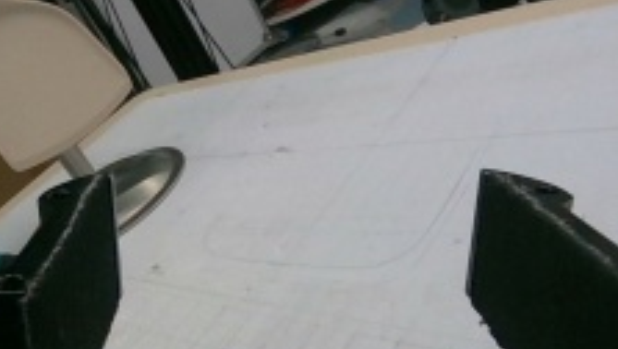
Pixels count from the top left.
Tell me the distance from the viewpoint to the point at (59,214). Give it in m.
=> 0.083 m.
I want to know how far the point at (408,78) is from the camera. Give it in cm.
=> 41.0 cm.
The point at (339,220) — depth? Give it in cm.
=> 30.8 cm.
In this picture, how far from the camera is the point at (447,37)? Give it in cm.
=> 44.1 cm.
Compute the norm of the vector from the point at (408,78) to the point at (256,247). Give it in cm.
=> 16.5 cm.
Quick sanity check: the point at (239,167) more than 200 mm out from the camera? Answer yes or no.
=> Yes.
